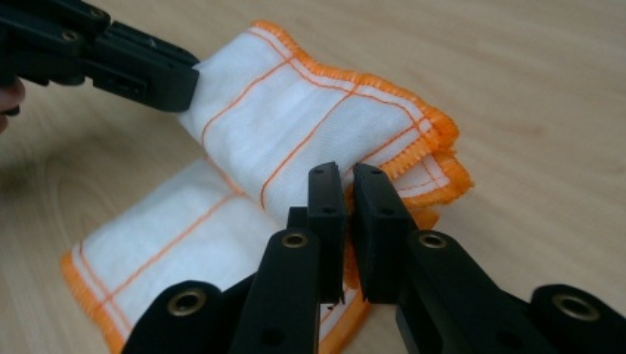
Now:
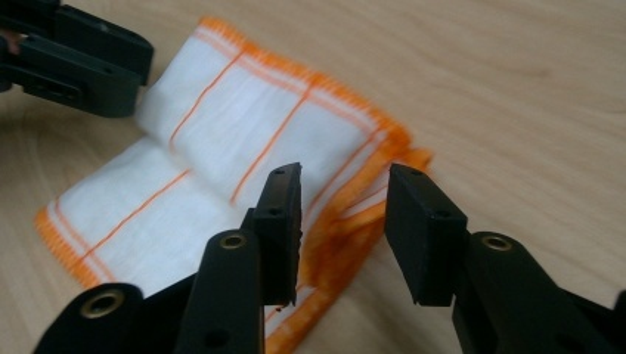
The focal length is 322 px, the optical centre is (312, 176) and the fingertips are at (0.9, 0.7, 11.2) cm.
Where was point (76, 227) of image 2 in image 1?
[97, 272]
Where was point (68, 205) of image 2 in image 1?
[91, 249]
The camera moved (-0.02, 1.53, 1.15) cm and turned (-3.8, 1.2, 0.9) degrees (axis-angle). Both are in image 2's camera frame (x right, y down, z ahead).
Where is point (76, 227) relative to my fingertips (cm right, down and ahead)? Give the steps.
Match in image 1: (97, 272)
Lens distortion: small
Without the rotation = (97, 272) rotated by (3.8, -1.2, -0.9) degrees = (92, 254)
Shift in y = 254 − 227 = 27 px
Pixels from centre = 254 − 176 = 78 px
Depth = (focal length × move down − pixels from centre × move ahead) ÷ shift = (322 × 1.53 − 78 × 1.15) ÷ 27 = (492.66 − 89.7) ÷ 27 = 402.96 ÷ 27 = 14.9 cm
Right of the camera ≈ -11.1 cm
Down from the camera ≈ 2.4 cm
From the fingertips = (right, down, depth) − fingertips = (-11.1, 2.4, 14.9) − (0.9, 0.7, 11.2) = (-12.0, 1.7, 3.7) cm
If I closed now, would that point be between the fingertips? no
